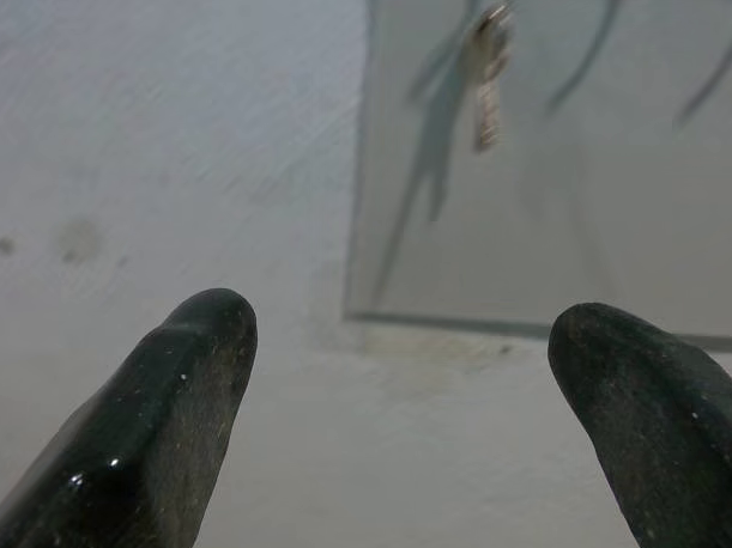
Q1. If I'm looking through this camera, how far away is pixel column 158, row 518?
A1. 62 millimetres

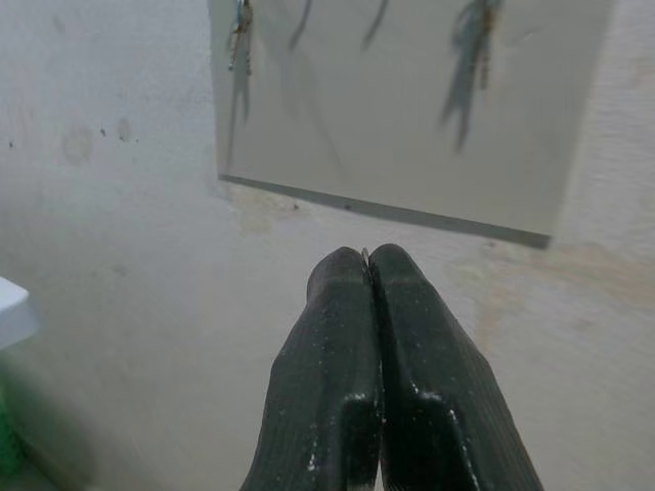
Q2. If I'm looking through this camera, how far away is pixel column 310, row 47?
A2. 305 millimetres

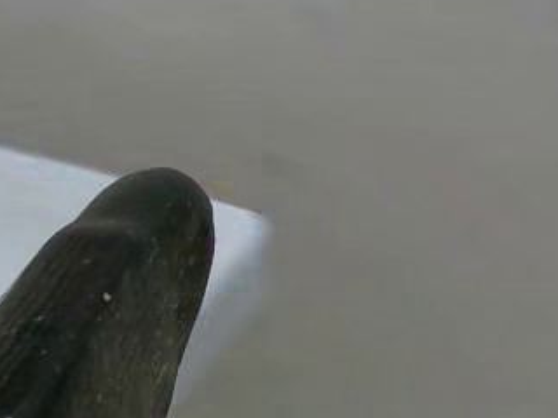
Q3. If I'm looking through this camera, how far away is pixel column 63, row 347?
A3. 66 millimetres

